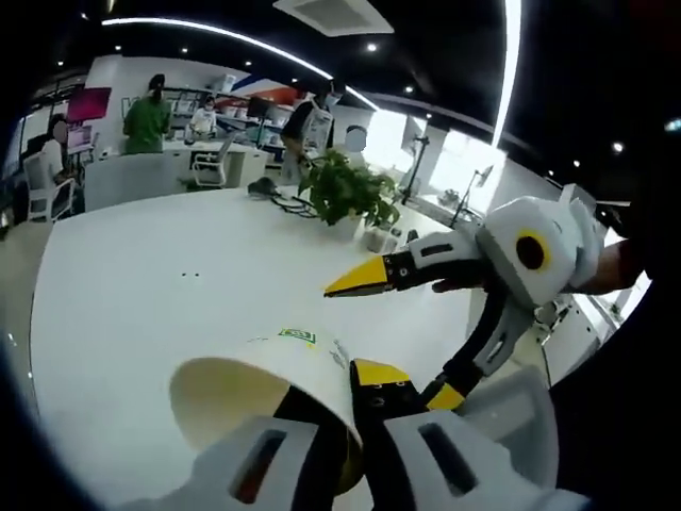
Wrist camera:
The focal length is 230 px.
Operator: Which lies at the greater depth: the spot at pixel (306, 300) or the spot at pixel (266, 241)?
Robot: The spot at pixel (266, 241).
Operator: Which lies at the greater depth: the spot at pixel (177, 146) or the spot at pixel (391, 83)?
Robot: The spot at pixel (391, 83).
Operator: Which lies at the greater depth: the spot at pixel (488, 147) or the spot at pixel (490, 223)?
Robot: The spot at pixel (488, 147).
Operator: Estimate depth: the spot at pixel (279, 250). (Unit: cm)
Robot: 66.0 cm.
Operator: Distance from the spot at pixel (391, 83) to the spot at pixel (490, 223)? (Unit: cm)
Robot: 519.7 cm.
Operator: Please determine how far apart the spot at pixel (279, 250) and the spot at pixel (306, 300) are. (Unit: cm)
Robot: 22.5 cm.
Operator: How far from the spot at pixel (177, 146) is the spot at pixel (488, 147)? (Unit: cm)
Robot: 614.0 cm.
